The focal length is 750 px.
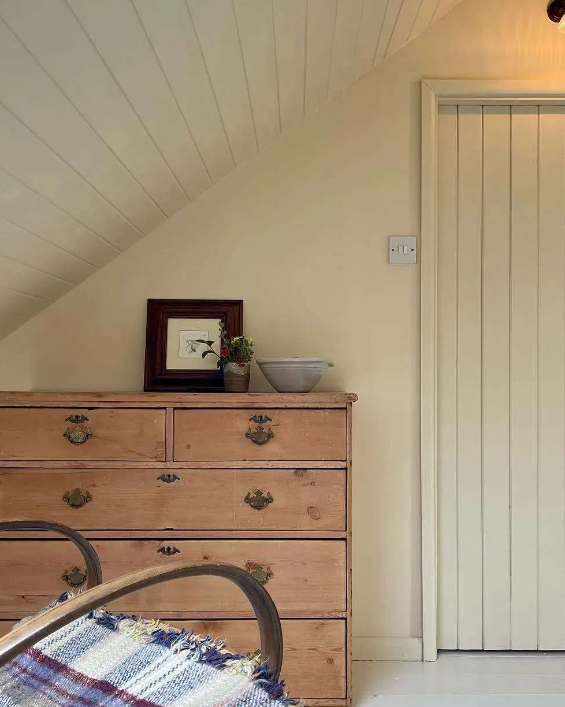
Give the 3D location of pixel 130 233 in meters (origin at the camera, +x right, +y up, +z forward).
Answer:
(-0.50, 0.39, 2.49)

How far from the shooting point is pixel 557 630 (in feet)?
8.74

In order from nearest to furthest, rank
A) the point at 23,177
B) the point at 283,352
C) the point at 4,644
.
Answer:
the point at 4,644 → the point at 23,177 → the point at 283,352

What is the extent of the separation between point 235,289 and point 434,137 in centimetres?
88

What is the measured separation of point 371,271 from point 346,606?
114 cm

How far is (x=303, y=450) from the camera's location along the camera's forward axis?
224 cm

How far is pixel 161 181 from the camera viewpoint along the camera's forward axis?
2.23 meters

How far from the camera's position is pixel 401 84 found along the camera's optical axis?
106 inches

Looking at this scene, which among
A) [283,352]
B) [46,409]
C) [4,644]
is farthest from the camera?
[283,352]

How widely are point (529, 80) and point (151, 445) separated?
5.97ft

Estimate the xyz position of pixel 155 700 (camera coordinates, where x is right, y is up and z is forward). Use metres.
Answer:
(-0.21, -0.58, 1.24)

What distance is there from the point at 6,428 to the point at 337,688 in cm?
125

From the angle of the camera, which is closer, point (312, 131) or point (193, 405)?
point (193, 405)

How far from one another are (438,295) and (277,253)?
600 millimetres

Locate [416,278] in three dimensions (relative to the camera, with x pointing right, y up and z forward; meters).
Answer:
(0.48, 0.27, 2.67)

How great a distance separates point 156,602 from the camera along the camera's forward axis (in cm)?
221

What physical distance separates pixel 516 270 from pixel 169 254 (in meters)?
1.24

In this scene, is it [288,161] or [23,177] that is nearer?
[23,177]

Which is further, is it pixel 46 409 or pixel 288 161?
pixel 288 161

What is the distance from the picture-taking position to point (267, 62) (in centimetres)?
196

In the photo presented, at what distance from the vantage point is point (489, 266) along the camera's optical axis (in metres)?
2.71

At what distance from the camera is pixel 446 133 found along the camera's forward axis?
2.73m

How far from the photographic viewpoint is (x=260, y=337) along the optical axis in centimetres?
265
